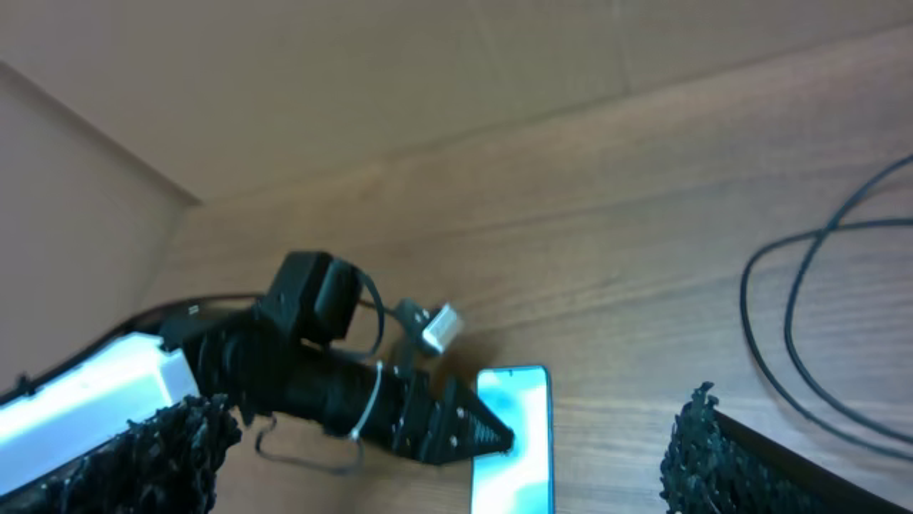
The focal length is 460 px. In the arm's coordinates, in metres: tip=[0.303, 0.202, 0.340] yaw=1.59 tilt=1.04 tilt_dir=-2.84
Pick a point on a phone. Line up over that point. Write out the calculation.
Phone: at (511, 476)
Going straight down, the gripper lands at: (644, 509)
Offset right in the image ~ -0.107 m
Offset up in the image ~ 0.028 m
Image right, in the arm's axes = (cos(yaw), sin(yaw)) = (cos(1.59), sin(1.59)) = (-0.019, 1.000)
Image up, in the arm's axes = (-sin(yaw), cos(yaw)) = (-1.000, -0.019)
Move = offset right * image right + offset up * image up = -0.107 * (-0.019, 1.000) + 0.028 * (-1.000, -0.019) = (-0.026, -0.108) m
New position = tip + move = (0.303, 0.202) + (-0.026, -0.108) = (0.277, 0.094) m
Length of the move = sqrt((-0.026)**2 + (-0.108)**2) = 0.111 m
Lined up to begin with (within 0.02 m)? 0.111 >= 0.02, so no
